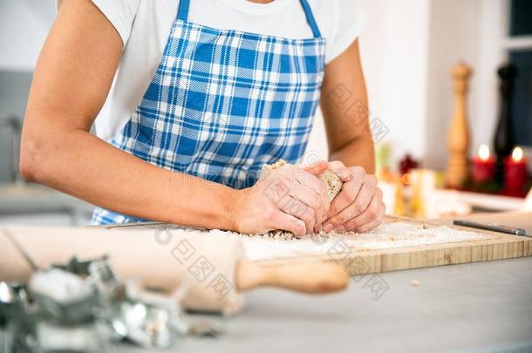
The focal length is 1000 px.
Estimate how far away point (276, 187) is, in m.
1.106
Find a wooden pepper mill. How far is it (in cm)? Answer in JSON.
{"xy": [459, 129], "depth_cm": 249.8}
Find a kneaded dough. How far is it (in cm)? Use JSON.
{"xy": [323, 177], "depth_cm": 116.8}
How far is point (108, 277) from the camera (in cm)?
84.7
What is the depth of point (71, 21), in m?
1.125
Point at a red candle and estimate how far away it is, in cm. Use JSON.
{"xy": [515, 172], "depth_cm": 228.4}
